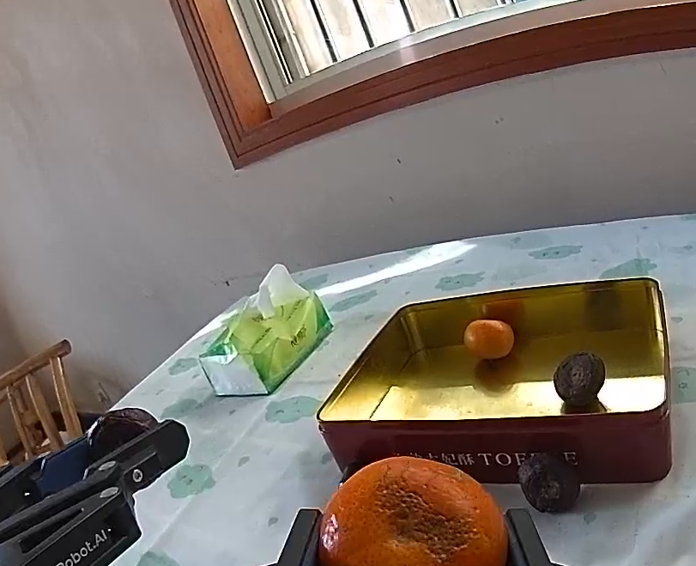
* **range to the point at (537, 241) (cm):** 66.2
* **camera range to the point at (154, 220) (cm):** 133.6
* **range the point at (18, 427) to the point at (459, 57) (cm):** 137.6
* **which nearer the point at (547, 362) or the point at (350, 430):** point at (350, 430)
* **camera range to the point at (459, 57) (cm):** 76.1
* **farthest of the point at (18, 427) and the point at (414, 538):** point at (18, 427)
